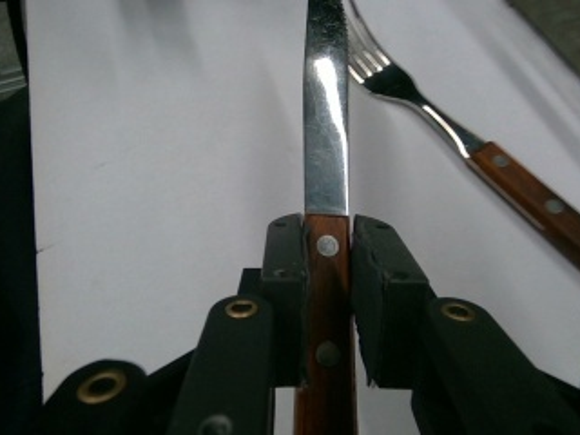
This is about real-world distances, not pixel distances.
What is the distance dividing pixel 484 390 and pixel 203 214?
0.132 metres

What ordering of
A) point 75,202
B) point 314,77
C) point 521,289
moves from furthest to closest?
point 75,202, point 521,289, point 314,77

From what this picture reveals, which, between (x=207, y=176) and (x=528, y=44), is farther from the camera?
(x=528, y=44)

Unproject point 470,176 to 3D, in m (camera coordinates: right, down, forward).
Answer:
(0.077, -0.017, 0.168)

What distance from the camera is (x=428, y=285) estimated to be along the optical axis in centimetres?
7.2

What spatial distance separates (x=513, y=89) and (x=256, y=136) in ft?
0.413

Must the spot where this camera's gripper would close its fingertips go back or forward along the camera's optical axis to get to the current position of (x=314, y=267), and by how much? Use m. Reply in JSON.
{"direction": "back", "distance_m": 0.020}

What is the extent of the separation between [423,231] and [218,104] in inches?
4.46

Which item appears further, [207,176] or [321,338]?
[207,176]

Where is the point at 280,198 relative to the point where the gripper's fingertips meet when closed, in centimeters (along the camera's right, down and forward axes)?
(-1.2, -1.7, 5.6)

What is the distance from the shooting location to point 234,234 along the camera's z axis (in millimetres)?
161

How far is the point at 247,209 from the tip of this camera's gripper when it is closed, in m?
0.061

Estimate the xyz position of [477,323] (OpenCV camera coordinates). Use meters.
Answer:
(0.031, 0.018, 0.066)

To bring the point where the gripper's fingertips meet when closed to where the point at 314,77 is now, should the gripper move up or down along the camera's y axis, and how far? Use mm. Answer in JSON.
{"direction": "up", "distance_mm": 47}

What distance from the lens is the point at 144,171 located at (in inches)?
7.00

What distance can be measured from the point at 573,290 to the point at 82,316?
18.5cm

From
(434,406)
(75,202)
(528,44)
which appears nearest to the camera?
(434,406)

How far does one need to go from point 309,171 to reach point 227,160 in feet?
0.287

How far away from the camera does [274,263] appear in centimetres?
7.8

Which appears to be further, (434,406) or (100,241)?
(100,241)

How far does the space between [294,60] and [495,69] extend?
0.330 ft

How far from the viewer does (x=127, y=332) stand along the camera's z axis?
0.478ft

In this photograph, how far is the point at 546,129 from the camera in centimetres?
17.8

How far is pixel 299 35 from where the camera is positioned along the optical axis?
213 millimetres

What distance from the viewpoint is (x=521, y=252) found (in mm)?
152

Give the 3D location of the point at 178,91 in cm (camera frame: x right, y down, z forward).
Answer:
(-5.7, -6.4, 19.8)

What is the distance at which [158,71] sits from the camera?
8.08 inches
